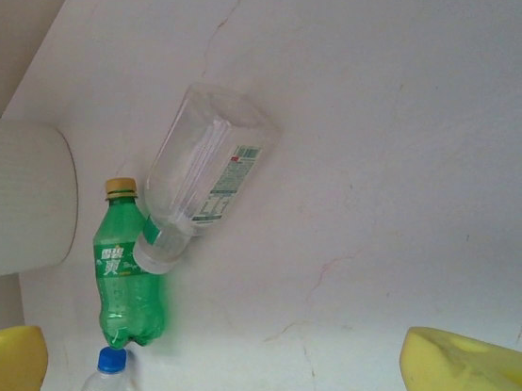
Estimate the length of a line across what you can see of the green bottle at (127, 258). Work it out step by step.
Actual size ≈ 15.5 cm
Edge pixels: (121, 178), (135, 341)
Apparent size = sqrt((135 - 121)^2 + (341 - 178)^2) = 164 px
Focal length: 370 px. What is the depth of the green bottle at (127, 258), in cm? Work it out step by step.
Distance = focal length * actual size / apparent size = 370 * 15.5 / 164 = 35.0 cm
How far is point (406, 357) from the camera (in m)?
0.092
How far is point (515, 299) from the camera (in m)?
0.172
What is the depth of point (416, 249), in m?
0.202
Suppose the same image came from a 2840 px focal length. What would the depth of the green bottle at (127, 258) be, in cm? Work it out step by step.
Distance = focal length * actual size / apparent size = 2840 * 15.5 / 164 = 268.4 cm
